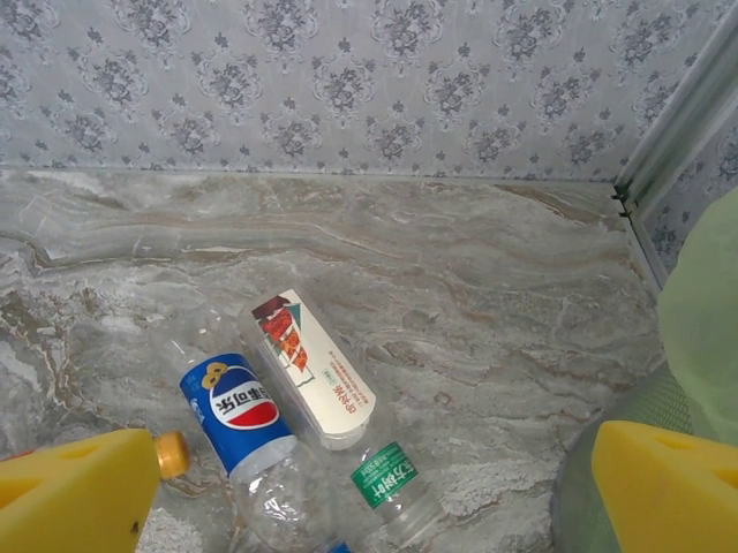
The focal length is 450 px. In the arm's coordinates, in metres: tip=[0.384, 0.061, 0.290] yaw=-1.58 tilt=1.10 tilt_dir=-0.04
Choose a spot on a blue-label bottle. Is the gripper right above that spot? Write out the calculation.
Blue-label bottle: pixel (236, 413)
Going straight down, the gripper lands: below the image
Offset right in the image: about -0.083 m
Offset up in the image: about 0.085 m
Image right, in the arm's axes = (cos(yaw), sin(yaw)) = (cos(-1.58), sin(-1.58)) = (-0.009, -1.000)
Image up, in the arm's axes = (-sin(yaw), cos(yaw)) = (1.000, -0.009)
Move = offset right * image right + offset up * image up = -0.083 * (-0.009, -1.000) + 0.085 * (1.000, -0.009) = (0.086, 0.082) m
New position = tip + move = (0.384, 0.061) + (0.086, 0.082) = (0.470, 0.143) m
Length of the move = sqrt(0.086^2 + 0.082^2) = 0.119 m
Lined up (within 0.02 m)? 0.119 >= 0.02, so no
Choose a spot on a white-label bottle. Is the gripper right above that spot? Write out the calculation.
White-label bottle: pixel (311, 369)
Going straight down, the gripper lands: below the image
Offset right in the image: about -0.034 m
Offset up in the image: about 0.116 m
Image right, in the arm's axes = (cos(yaw), sin(yaw)) = (cos(-1.58), sin(-1.58)) = (-0.009, -1.000)
Image up, in the arm's axes = (-sin(yaw), cos(yaw)) = (1.000, -0.009)
Move = offset right * image right + offset up * image up = -0.034 * (-0.009, -1.000) + 0.116 * (1.000, -0.009) = (0.116, 0.033) m
New position = tip + move = (0.384, 0.061) + (0.116, 0.033) = (0.500, 0.094) m
Length of the move = sqrt(0.116^2 + 0.033^2) = 0.121 m
Lined up (within 0.02 m)? 0.121 >= 0.02, so no
